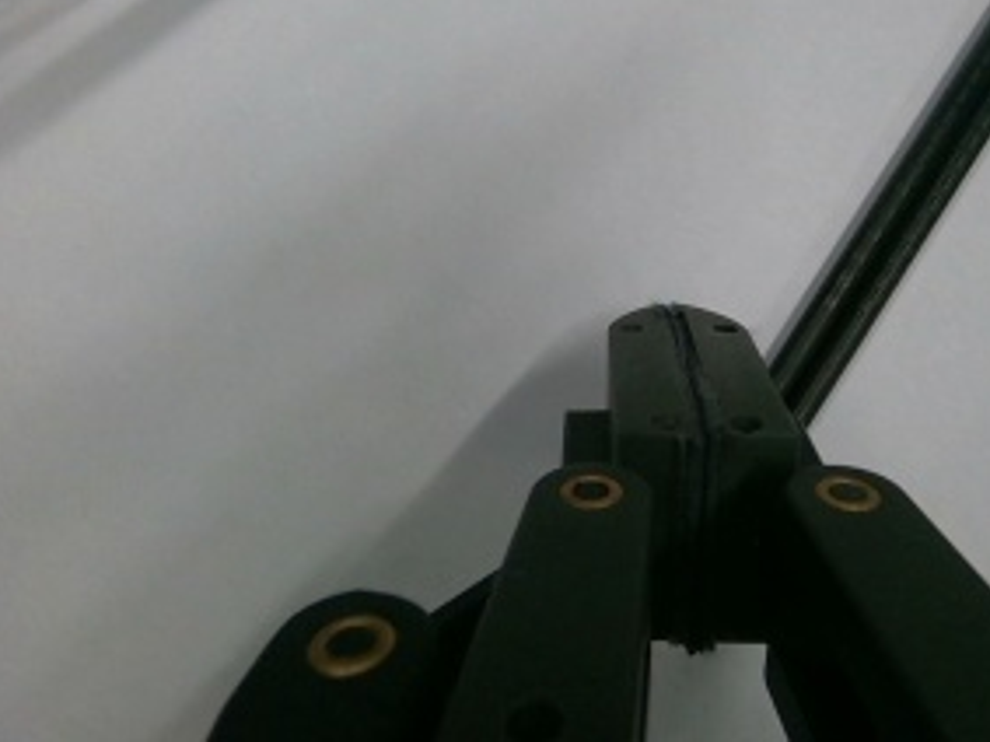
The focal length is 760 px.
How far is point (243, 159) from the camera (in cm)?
12.5
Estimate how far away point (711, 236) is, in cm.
12.6
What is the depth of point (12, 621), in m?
0.10
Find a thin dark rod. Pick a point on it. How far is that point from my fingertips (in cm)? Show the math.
Where the fingertips would meet: at (670, 372), depth ≈ 11.4 cm
Thin dark rod: at (932, 162), depth ≈ 13.4 cm
Forward = object depth - fingertip depth = 13.4 - 11.4 = 2.0 cm
Right of the fingertips ≈ 4.8 cm
Down from the fingertips ≈ -3.6 cm
Distance = √(forward² + right² + down²) = √(2.0² + 4.8² + (-3.6)²) = 6.3 cm
